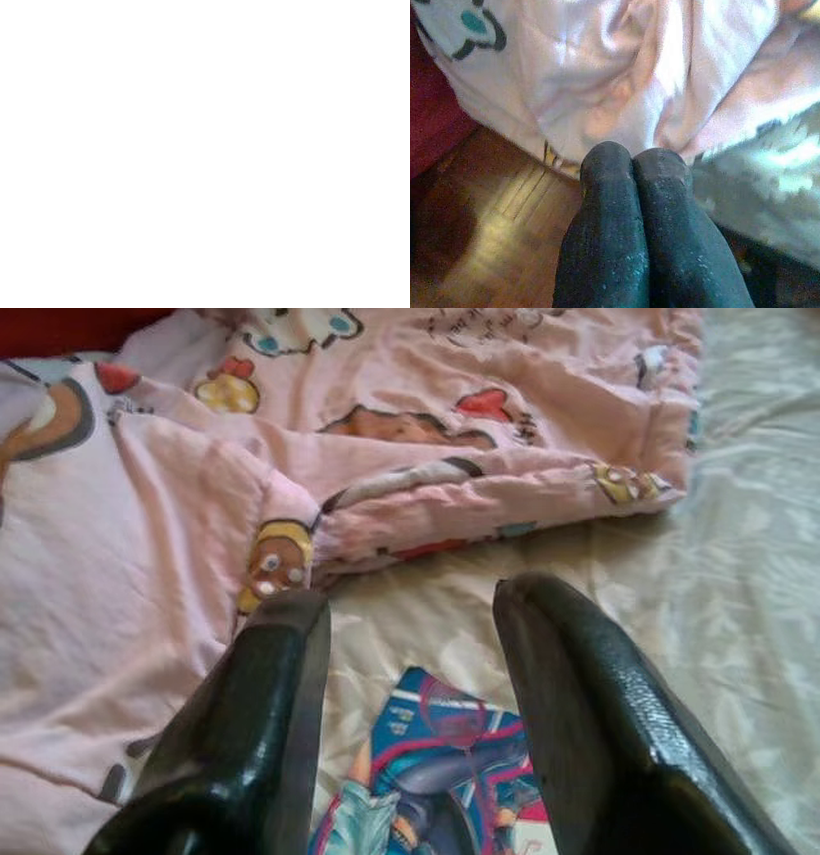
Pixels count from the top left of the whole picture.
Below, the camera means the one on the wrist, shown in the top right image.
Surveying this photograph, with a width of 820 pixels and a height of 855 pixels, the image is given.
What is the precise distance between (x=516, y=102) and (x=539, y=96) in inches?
2.29

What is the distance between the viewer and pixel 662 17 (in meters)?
0.231

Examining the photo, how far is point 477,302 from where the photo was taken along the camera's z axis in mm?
614

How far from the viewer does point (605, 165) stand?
0.083m

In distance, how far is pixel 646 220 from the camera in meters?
0.068

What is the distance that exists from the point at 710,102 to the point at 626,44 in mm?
80

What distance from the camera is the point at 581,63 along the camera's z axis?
0.266 meters

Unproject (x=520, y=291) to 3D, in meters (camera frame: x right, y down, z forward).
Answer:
(-0.184, 0.265, 0.623)

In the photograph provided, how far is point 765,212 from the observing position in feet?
1.116

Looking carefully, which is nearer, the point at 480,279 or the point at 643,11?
the point at 643,11

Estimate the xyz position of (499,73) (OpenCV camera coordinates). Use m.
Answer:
(-0.127, -0.088, 0.348)

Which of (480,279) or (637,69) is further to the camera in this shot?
(480,279)

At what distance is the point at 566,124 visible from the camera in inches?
13.03

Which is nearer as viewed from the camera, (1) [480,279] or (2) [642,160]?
(2) [642,160]

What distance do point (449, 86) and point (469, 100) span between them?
7.4cm

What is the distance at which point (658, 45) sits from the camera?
0.766 ft

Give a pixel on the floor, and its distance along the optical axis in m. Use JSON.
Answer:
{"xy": [484, 234], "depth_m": 0.637}
